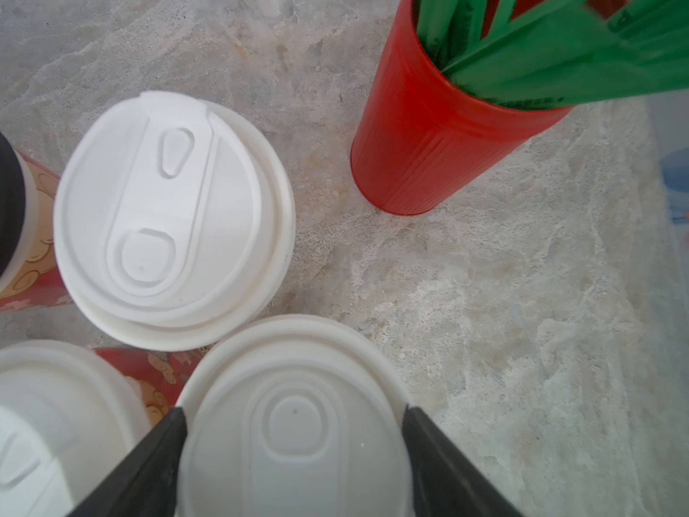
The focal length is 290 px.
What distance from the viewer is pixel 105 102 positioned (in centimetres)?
26.7

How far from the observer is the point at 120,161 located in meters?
0.093

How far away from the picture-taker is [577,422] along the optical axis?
0.962 ft

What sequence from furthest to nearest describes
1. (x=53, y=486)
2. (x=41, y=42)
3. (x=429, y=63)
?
(x=41, y=42) → (x=429, y=63) → (x=53, y=486)

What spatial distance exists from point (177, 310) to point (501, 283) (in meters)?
0.291

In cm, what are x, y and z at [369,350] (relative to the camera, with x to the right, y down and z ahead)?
(0.7, 2.8, 9.6)

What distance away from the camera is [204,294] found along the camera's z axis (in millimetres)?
90

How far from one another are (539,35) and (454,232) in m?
0.219

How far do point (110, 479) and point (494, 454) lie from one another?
12.12 inches

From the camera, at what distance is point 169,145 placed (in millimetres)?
93

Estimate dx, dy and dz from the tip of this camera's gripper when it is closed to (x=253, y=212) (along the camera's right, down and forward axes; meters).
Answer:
(-0.017, -0.065, 0.000)

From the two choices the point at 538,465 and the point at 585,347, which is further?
the point at 585,347

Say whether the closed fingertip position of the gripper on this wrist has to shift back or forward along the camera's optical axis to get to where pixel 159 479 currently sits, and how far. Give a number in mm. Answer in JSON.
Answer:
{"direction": "back", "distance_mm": 24}

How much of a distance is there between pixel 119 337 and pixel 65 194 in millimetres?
51

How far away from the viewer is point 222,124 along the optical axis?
0.307 feet

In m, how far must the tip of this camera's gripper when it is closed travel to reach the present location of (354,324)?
0.181

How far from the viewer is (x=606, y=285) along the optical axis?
1.032ft

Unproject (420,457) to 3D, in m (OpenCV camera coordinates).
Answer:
(0.020, 0.052, 0.086)

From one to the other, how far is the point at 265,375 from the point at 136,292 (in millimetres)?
50

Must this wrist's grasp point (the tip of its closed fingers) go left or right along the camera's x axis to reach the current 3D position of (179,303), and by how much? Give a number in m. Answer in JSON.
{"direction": "left", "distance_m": 0.040}

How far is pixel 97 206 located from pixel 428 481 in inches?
5.24

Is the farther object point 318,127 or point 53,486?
point 318,127

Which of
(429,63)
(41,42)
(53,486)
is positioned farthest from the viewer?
(41,42)

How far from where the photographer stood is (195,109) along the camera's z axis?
3.64 inches

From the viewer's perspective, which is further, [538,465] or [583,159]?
[583,159]

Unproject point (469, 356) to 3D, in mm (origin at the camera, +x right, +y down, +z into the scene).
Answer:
(111, 83, 286)

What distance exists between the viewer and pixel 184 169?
0.092m
